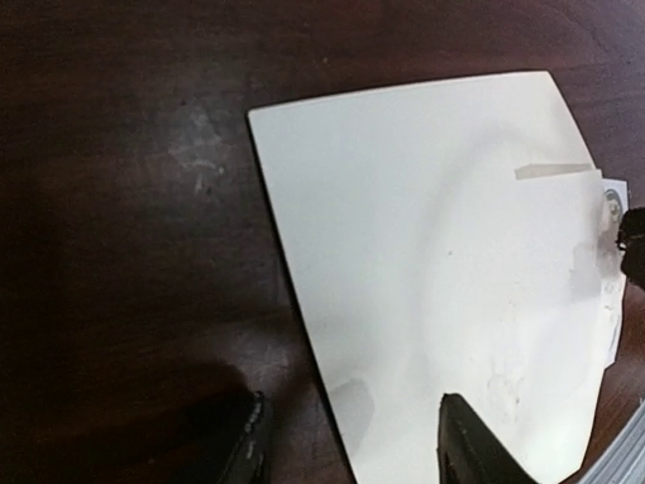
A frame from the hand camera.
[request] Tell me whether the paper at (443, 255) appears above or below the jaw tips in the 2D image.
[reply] Above.
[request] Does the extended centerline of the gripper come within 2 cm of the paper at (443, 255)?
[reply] Nope.
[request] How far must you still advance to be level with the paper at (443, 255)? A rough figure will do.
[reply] 5 cm.
